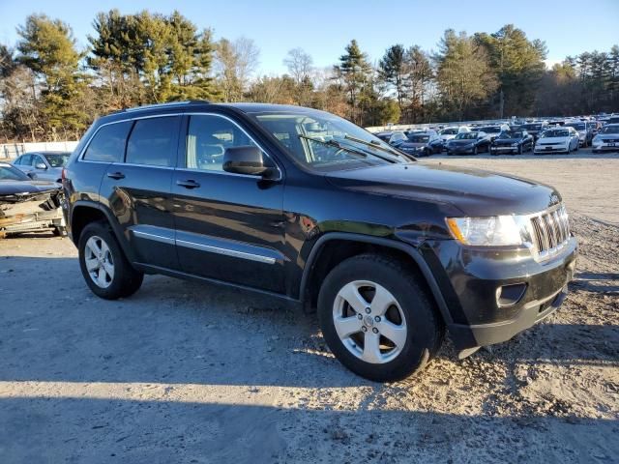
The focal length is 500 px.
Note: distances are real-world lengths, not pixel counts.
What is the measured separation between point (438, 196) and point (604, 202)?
966 centimetres

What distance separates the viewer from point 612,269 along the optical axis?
5605mm

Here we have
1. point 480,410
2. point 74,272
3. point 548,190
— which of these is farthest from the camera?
point 74,272

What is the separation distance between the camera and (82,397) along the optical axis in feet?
10.9

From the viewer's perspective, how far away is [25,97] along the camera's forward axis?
52.4 m

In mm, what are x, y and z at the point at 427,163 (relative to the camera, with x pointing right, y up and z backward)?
(1040, 599, -4355)

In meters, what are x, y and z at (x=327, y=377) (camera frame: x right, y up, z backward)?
(0.12, -1.01, -3.44)

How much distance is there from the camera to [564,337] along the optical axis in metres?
3.90

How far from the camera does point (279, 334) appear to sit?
4.22m

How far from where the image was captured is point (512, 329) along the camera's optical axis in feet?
9.78

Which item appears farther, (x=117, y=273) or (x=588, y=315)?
(x=117, y=273)

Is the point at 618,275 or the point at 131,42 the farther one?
the point at 131,42

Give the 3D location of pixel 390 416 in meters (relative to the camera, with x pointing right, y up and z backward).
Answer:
(0.48, -1.09, -2.94)

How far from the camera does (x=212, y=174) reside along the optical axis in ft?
13.4

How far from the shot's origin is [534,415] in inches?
114

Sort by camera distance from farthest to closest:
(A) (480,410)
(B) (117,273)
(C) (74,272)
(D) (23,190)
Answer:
(D) (23,190)
(C) (74,272)
(B) (117,273)
(A) (480,410)

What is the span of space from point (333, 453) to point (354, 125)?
325 centimetres

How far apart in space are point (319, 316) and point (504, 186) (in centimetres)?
156

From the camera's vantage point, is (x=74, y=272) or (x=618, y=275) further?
(x=74, y=272)

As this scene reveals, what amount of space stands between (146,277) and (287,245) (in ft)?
10.7

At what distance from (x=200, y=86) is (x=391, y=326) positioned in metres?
60.4

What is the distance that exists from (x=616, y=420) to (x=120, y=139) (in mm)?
4760

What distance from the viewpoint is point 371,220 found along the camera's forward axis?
315cm
